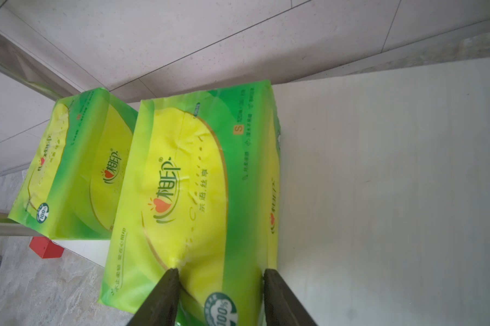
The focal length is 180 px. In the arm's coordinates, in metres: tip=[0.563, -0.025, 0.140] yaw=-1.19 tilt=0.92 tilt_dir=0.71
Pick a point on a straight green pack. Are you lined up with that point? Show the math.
Straight green pack: at (66, 203)
Going straight down, the gripper lands at: (221, 276)
Offset right in the image ≈ -0.143 m
Offset up in the image ≈ 0.047 m
Image right, in the arm's axes = (cos(yaw), sin(yaw)) = (cos(-1.19), sin(-1.19)) = (0.372, -0.928)
Image up, in the arm's axes = (-sin(yaw), cos(yaw)) = (0.928, 0.372)
Move = offset right * image right + offset up * image up = -0.143 * (0.372, -0.928) + 0.047 * (0.928, 0.372) = (-0.010, 0.150) m
Goal = tip + move = (0.563, -0.025) + (-0.010, 0.150) = (0.553, 0.125) m
Distance to move = sqrt((-0.010)^2 + 0.150^2) = 0.150 m
Lined up (within 0.02 m)? 0.150 >= 0.02, so no
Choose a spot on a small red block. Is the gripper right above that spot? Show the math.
Small red block: at (42, 246)
Going straight down, the gripper lands at: (221, 276)
Offset right in the image ≈ -0.391 m
Offset up in the image ≈ 0.020 m
Image right, in the arm's axes = (cos(yaw), sin(yaw)) = (cos(-1.19), sin(-1.19)) = (0.372, -0.928)
Image up, in the arm's axes = (-sin(yaw), cos(yaw)) = (0.928, 0.372)
Move = offset right * image right + offset up * image up = -0.391 * (0.372, -0.928) + 0.020 * (0.928, 0.372) = (-0.127, 0.370) m
Goal = tip + move = (0.563, -0.025) + (-0.127, 0.370) = (0.436, 0.345) m
Distance to move = sqrt((-0.127)^2 + 0.370^2) = 0.391 m
Lined up (within 0.02 m)? 0.391 >= 0.02, so no
